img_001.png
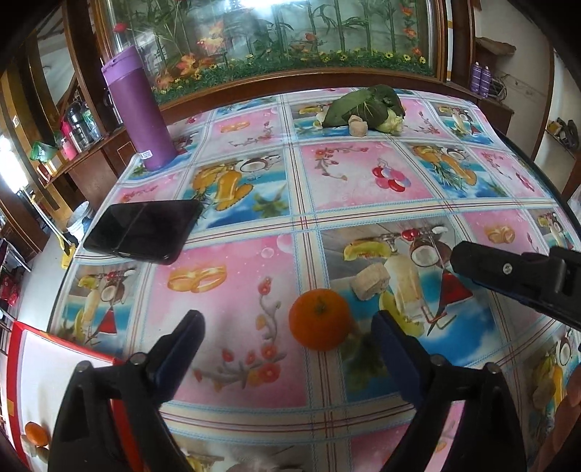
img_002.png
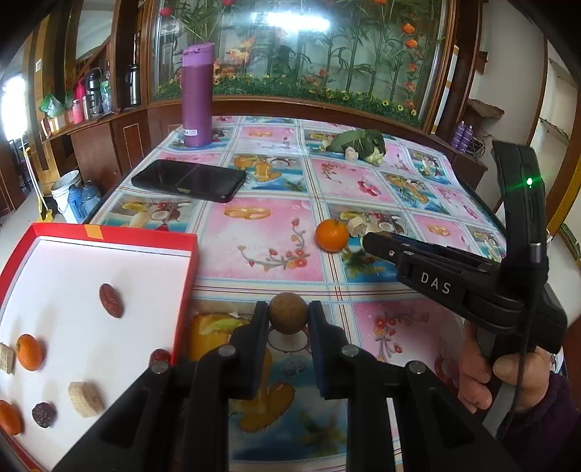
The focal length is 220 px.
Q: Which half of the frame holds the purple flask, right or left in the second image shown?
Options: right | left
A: left
